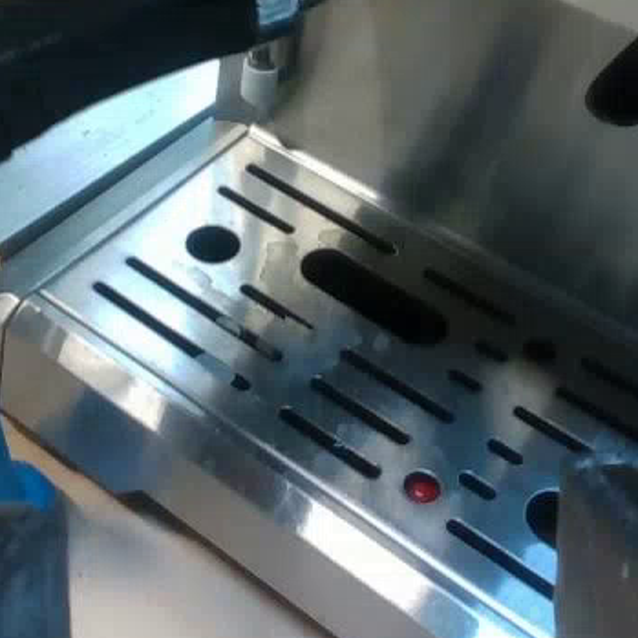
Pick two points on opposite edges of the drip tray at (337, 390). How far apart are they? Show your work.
Actual size ≈ 13.3 cm
Opposite edges: (324, 624), (536, 289)
Size in pixels = √((536 − 324)² + (624 − 289)²) = 396 px
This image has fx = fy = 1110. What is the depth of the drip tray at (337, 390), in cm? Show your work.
Distance = focal length × actual size / size in pixels = 1110 × 13.3 / 396 = 37.3 cm
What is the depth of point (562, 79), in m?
0.331
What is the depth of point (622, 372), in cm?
35.7
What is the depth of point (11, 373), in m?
0.372
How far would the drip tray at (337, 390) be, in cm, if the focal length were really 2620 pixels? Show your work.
Distance = focal length × actual size / size in pixels = 2620 × 13.3 / 396 = 88.0 cm
